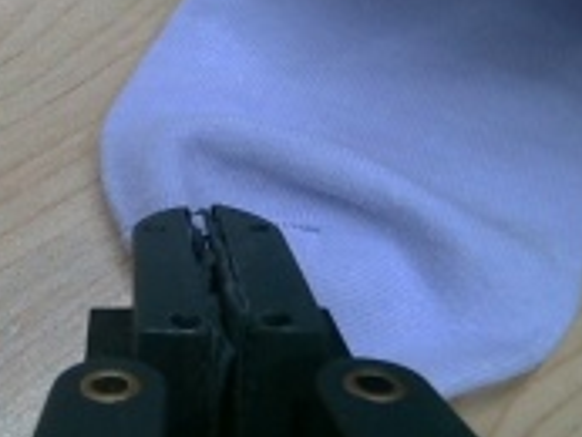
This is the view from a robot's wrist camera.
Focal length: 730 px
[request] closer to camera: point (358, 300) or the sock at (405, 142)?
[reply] point (358, 300)
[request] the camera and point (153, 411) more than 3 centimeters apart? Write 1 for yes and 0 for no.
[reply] 1
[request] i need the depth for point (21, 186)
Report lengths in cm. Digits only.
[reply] 11.6
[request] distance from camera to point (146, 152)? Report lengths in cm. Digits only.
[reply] 10.5
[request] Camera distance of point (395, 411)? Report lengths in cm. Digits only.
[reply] 6.9
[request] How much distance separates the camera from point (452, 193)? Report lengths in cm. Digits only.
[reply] 11.8
